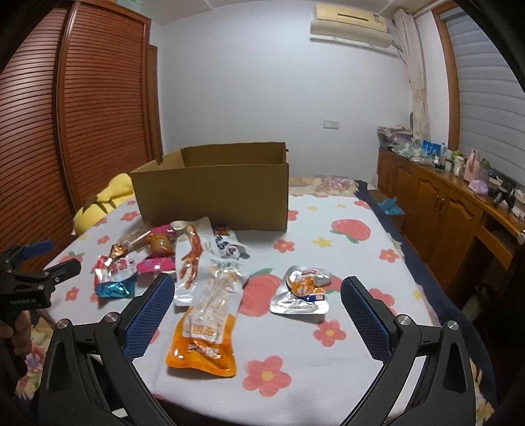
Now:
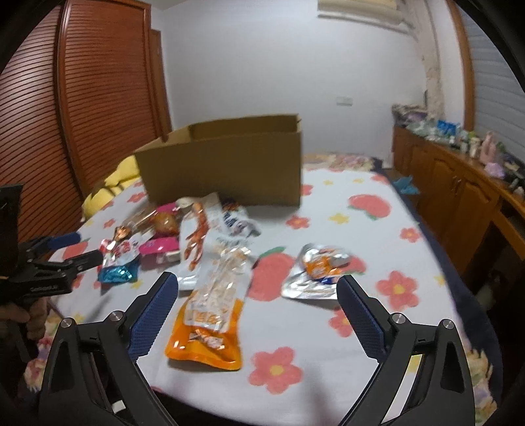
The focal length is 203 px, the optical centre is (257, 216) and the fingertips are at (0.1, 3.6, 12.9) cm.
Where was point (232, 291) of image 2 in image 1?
[225, 307]
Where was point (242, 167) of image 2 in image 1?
[233, 194]
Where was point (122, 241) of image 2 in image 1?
[119, 259]
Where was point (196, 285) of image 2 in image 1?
[192, 302]
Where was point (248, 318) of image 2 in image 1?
[240, 331]
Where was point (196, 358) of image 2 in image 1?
[194, 366]
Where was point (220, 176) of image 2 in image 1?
[211, 201]
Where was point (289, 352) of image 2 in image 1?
[278, 360]
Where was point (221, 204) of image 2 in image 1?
[212, 229]
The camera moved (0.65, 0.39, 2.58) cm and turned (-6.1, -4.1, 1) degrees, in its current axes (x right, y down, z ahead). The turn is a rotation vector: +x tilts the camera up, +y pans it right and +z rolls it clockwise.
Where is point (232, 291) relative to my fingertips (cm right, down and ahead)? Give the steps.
Match in image 1: (225, 307)
Lens distortion: too large to triangulate
Depth ≈ 19.0 cm
Right of the camera ≈ -2.5 cm
Down from the camera ≈ 7.4 cm
From the fingertips = (right, down, depth) - fingertips = (-2.5, 7.4, 19.0) - (0.1, 3.6, 12.9) = (-2.6, 3.8, 6.1) cm
If I closed now, would that point be between the fingertips? no
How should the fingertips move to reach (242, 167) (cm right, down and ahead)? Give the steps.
Match in image 1: (233, 194)
Lens distortion: small
Corrected for the turn = (233, 194) rotated by (6.1, 4.1, -1) degrees = (247, 172)
Disparity in x = 247 - 242 = 5 px, too small to triangulate
Depth ≈ 30.2 cm
Right of the camera ≈ -2.2 cm
Down from the camera ≈ -7.6 cm
From the fingertips = (right, down, depth) - fingertips = (-2.2, -7.6, 30.2) - (0.1, 3.6, 12.9) = (-2.3, -11.2, 17.3) cm
If I closed now, would that point be between the fingertips? no
